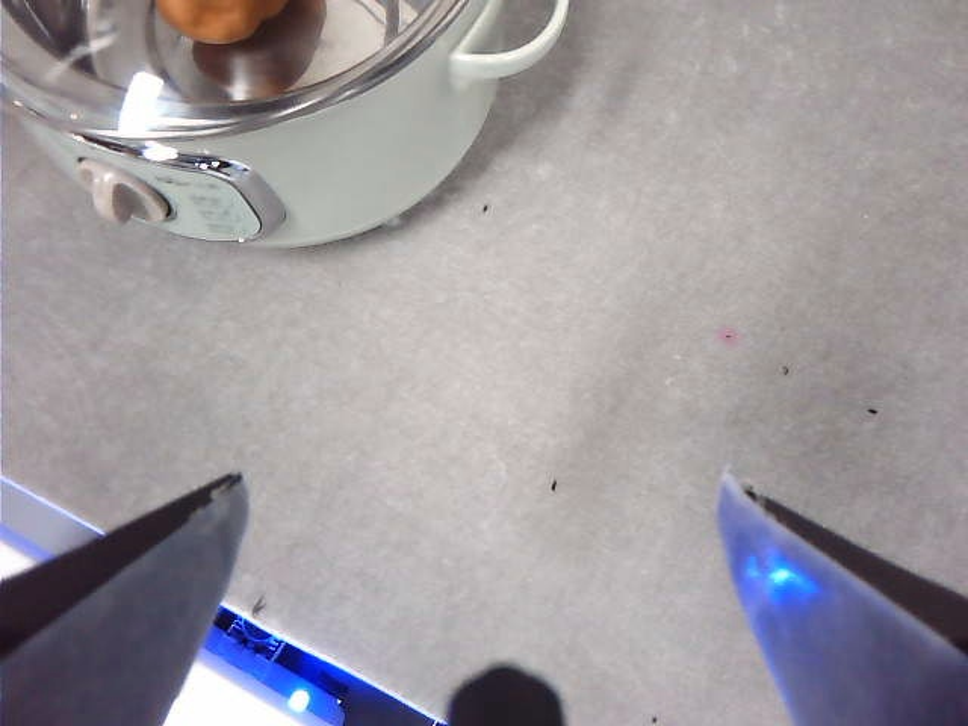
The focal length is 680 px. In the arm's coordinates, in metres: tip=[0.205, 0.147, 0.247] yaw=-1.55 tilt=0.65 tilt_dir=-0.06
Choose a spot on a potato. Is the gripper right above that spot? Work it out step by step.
Potato: pixel (217, 27)
Where the gripper would land: (463, 532)
Gap right in the picture: about -0.128 m
Gap up in the picture: about 0.235 m
Picture right, in the arm's axes = (cos(yaw), sin(yaw)) = (cos(-1.55), sin(-1.55)) = (0.021, -1.000)
Picture up, in the arm's axes = (-sin(yaw), cos(yaw)) = (1.000, 0.021)
Move = gap right * picture right + gap up * picture up = -0.128 * (0.021, -1.000) + 0.235 * (1.000, 0.021) = (0.232, 0.133) m
Target = tip + move = (0.205, 0.147) + (0.232, 0.133) = (0.437, 0.280) m
Length of the move = sqrt(0.232^2 + 0.133^2) = 0.267 m
Lined up (within 0.02 m)? 0.267 >= 0.02, so no
